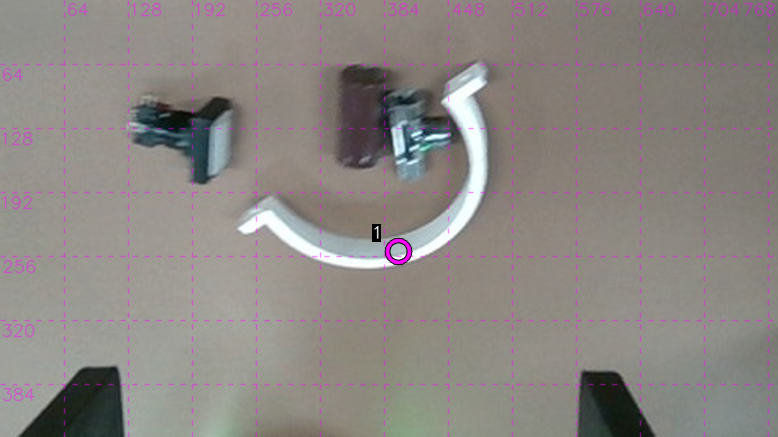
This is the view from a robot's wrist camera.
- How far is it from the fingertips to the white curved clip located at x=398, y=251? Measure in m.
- 0.38 m.
